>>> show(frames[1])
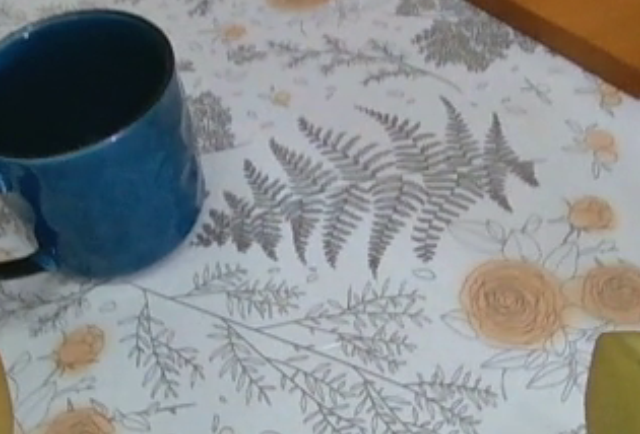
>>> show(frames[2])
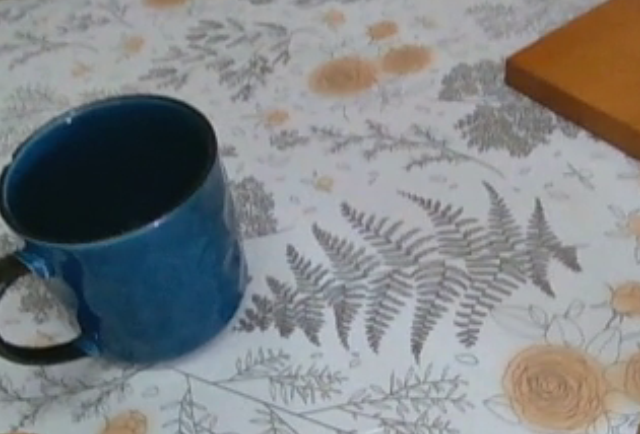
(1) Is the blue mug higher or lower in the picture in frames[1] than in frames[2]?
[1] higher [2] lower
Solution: 1
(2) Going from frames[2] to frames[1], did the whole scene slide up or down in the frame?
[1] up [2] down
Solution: 1
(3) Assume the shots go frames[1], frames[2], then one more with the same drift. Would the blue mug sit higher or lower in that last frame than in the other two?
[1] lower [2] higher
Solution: 1
